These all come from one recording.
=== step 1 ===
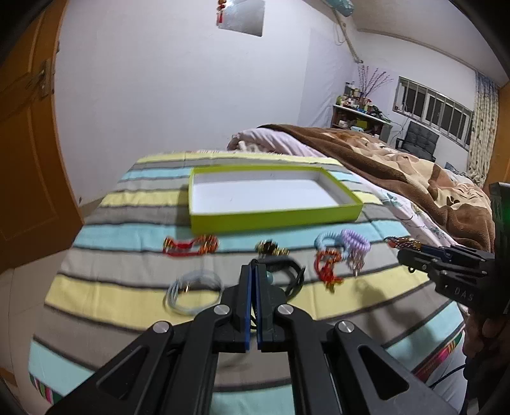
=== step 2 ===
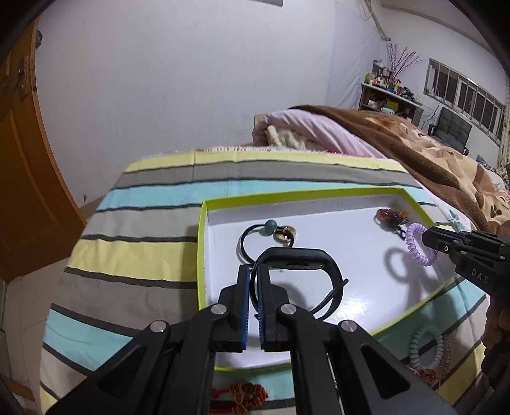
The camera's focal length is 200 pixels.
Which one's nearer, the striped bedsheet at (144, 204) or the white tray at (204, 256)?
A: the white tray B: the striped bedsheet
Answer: A
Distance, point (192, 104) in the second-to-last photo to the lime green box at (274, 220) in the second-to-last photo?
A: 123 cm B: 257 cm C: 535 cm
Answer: A
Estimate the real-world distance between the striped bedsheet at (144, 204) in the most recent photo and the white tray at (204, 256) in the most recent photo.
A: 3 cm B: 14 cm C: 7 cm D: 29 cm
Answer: B
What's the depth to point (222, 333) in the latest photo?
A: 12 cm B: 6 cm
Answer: B
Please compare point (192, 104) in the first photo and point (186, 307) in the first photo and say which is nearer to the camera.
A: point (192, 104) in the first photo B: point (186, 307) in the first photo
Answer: B
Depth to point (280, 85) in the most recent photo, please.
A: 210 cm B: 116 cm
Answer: B
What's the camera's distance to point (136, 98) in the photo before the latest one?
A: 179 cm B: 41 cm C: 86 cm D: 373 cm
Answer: C
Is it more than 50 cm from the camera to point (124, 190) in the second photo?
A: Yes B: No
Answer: B
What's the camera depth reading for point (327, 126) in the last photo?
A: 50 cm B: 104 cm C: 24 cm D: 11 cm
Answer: A
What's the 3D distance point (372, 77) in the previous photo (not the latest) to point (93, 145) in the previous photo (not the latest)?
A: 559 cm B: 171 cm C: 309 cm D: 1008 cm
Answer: C
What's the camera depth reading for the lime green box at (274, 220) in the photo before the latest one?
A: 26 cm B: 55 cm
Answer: A
